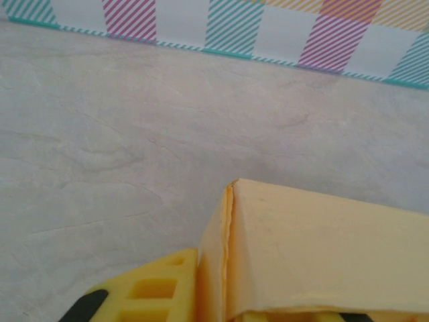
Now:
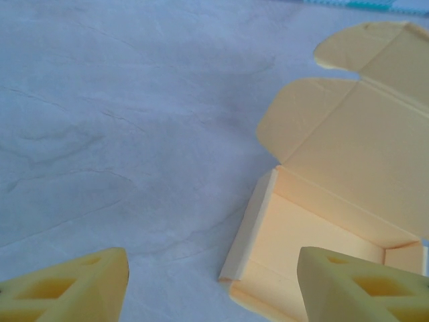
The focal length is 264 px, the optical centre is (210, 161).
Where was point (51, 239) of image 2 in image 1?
[82, 233]
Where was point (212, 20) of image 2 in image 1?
[254, 81]
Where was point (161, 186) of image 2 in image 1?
[186, 207]
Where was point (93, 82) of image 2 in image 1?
[146, 116]
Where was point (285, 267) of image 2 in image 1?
hidden
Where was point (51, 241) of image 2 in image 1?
[81, 235]
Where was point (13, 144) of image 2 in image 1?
[74, 153]
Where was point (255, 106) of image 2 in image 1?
[284, 153]
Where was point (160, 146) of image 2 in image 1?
[191, 173]
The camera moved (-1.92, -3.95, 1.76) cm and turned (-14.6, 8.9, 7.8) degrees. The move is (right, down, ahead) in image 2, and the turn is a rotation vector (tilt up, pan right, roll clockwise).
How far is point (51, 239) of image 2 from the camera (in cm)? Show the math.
Match in image 1: (82, 233)
Lens distortion: small
With the camera's turn undone = (82, 233) rotated by (14.6, -8.9, -7.8) degrees = (42, 187)
Shift in y = 187 - 239 = -52 px
Pixels from centre = 187 - 161 = 26 px
Depth = (focal length * move down - pixels from centre * move ahead) / shift = (264 * (-3.95) - 26 * 1.76) / (-52) = (-1042.8 - 45.76) / (-52) = -1088.56 / (-52) = 20.9 cm
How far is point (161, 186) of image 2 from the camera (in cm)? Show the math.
Match in image 1: (186, 207)
Lens distortion: small
With the camera's turn undone = (186, 207) rotated by (14.6, -8.9, -7.8) degrees = (146, 145)
Shift in y = 145 - 186 = -41 px
Pixels from centre = 145 - 161 = -16 px
Depth = (focal length * move down - pixels from centre * move ahead) / shift = (264 * (-3.95) - (-16) * 1.76) / (-41) = (-1042.8 - (-28.16)) / (-41) = -1014.64 / (-41) = 24.7 cm
